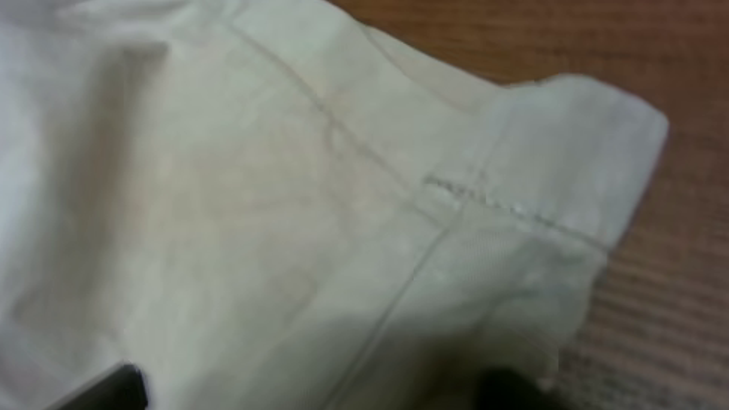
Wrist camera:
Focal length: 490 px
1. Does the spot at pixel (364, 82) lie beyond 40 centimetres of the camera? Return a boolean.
False
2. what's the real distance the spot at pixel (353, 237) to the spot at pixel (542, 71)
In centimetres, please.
roughly 7.0 centimetres
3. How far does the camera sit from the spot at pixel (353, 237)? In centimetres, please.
Roughly 12.8 centimetres.
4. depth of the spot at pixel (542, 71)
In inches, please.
Estimated at 5.6 inches.
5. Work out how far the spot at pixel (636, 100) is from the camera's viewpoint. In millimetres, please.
132 millimetres.
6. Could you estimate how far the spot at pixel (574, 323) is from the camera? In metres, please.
About 0.108 metres.
